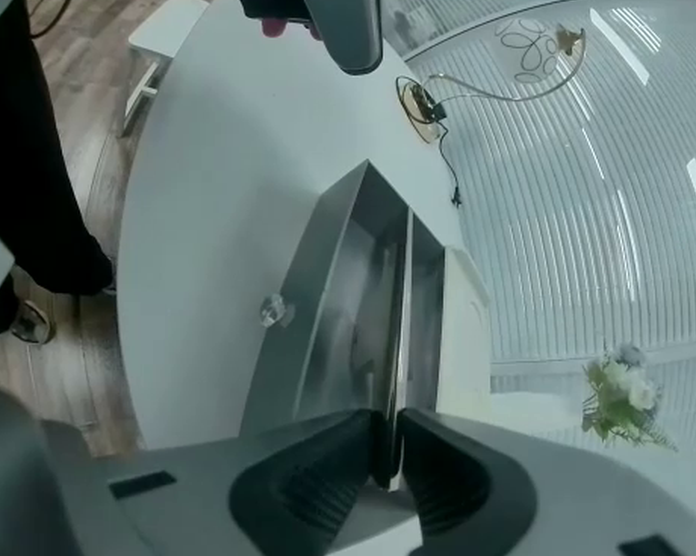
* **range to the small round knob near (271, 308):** 0.120 m
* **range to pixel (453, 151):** 0.579 m
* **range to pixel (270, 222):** 0.165 m
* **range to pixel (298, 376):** 0.107 m
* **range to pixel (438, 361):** 0.168 m
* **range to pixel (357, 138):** 0.273 m
